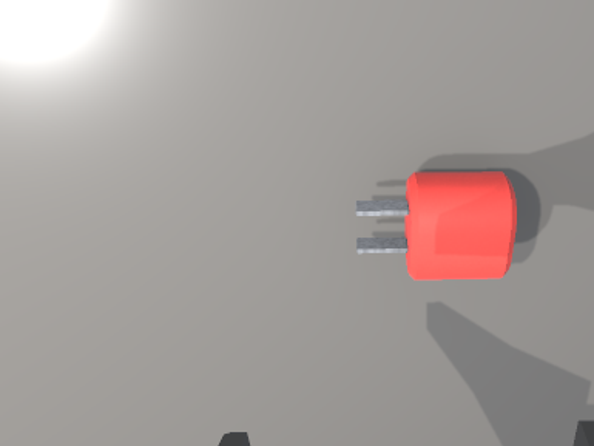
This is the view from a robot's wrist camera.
Looking at this photo, what's the depth of the point at [540, 62] (mm)? A rough figure will do.

Approx. 171 millimetres.

Looking at this photo, what's the depth of the point at [281, 111] (mm)? A rough figure will do.

Approx. 185 millimetres.

Looking at this photo, what's the depth of the point at [401, 381] (mm)? A rough figure will do.

Approx. 235 millimetres.

Looking at this photo, what's the depth of the charger located at [449, 226] (mm)? A rough figure will do.

Approx. 170 millimetres.

Looking at this photo, what's the depth of the point at [381, 434] (mm)? A rough figure will do.

Approx. 250 millimetres.

Looking at this photo, what's the depth of the point at [496, 355] (mm)? A rough figure will do.

Approx. 225 millimetres.

